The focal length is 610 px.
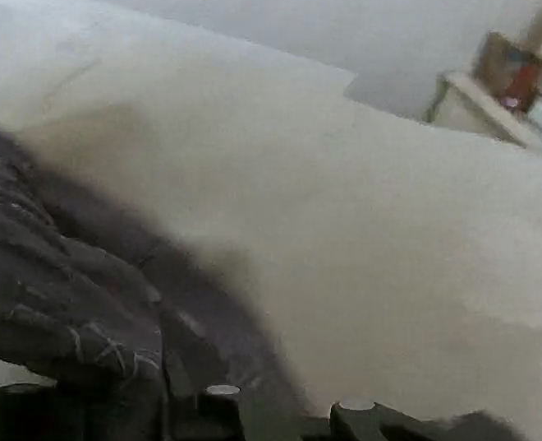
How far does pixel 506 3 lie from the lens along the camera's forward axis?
1602 millimetres

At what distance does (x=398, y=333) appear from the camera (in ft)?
1.308

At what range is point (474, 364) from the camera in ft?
1.362

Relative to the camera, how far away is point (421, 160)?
0.643 m

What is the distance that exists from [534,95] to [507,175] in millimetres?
943

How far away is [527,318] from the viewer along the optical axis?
0.508m

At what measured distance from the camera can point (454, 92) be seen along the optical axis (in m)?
1.627

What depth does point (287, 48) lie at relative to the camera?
141.7cm

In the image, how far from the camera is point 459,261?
0.519 metres

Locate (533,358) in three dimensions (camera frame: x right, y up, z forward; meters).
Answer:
(0.222, -0.109, 0.465)

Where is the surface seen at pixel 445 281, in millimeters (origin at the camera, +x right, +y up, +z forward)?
(143, -48, 479)

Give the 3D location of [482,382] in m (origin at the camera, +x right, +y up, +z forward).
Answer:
(0.153, -0.110, 0.403)

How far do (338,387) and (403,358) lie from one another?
71mm

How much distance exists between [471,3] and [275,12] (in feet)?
1.991

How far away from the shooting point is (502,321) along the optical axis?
0.480m
